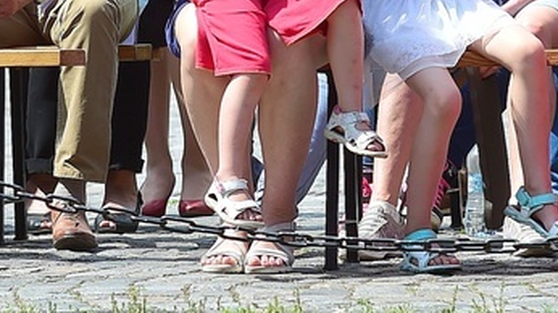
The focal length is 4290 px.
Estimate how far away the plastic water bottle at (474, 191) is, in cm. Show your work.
Edges: (478, 147), (473, 234)
Real size ≈ 34.6 cm
Apparent size = √((478 - 473)² + (234 - 147)²) = 87 px
Distance = focal length · real size / apparent size = 4290 · 34.6 / 87 = 1706.1 cm
